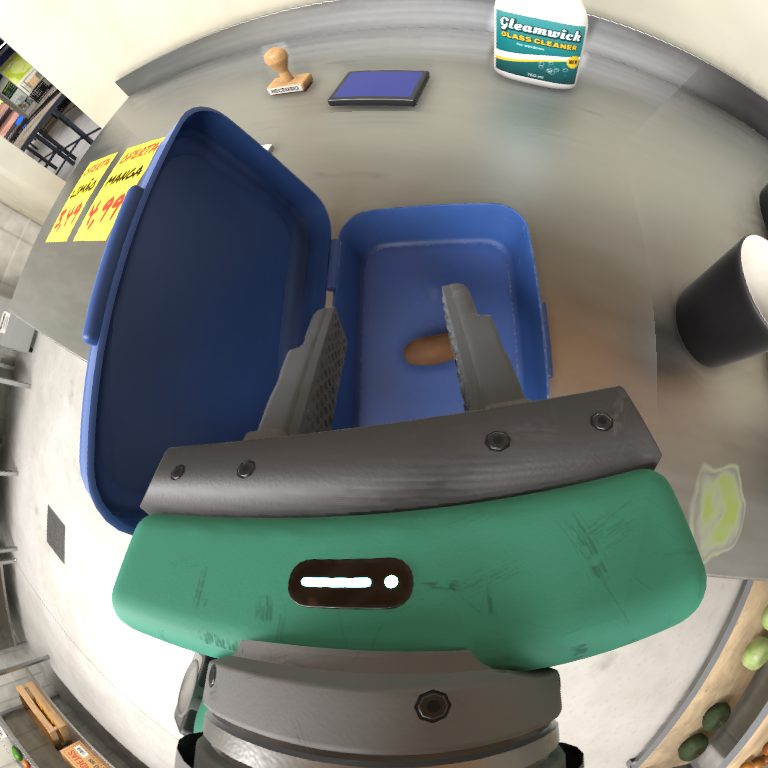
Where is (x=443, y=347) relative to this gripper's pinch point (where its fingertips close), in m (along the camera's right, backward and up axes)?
(0.036, -0.077, -0.006)

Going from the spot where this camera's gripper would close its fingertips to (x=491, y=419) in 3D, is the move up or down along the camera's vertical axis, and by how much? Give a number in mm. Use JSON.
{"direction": "down", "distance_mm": 37}

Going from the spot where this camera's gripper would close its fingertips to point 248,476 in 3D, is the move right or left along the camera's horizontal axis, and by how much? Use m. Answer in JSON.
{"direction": "left", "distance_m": 0.031}

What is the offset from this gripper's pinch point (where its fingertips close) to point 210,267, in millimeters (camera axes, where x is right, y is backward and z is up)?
(-100, -20, 35)

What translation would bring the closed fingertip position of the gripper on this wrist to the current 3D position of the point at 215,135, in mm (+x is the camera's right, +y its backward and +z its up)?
(-101, 1, 114)

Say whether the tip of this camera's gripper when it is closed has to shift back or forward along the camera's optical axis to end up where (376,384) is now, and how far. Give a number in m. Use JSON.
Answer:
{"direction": "forward", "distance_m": 0.104}

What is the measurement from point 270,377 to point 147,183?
13.7cm

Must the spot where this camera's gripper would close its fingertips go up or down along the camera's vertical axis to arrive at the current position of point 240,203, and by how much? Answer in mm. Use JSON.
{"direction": "up", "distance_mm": 85}

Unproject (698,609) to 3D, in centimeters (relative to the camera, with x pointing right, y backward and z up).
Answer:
(128.0, -77.6, -91.7)

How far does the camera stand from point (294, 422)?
96mm

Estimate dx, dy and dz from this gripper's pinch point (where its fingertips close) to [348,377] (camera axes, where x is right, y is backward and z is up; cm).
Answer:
(-2.9, -9.5, -2.6)

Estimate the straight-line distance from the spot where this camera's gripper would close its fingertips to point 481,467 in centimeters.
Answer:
10.4

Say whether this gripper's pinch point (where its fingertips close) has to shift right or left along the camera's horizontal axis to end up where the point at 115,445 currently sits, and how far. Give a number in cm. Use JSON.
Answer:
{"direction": "left", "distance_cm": 12.0}

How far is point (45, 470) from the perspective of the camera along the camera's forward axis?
154.5cm

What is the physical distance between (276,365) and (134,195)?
137 millimetres

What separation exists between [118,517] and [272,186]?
0.21m

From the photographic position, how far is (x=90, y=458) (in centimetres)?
8.7

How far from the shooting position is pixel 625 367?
222mm

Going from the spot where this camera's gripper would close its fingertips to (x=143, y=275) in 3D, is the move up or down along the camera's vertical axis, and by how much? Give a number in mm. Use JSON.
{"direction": "up", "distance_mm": 21}

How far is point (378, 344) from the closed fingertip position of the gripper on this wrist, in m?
0.11
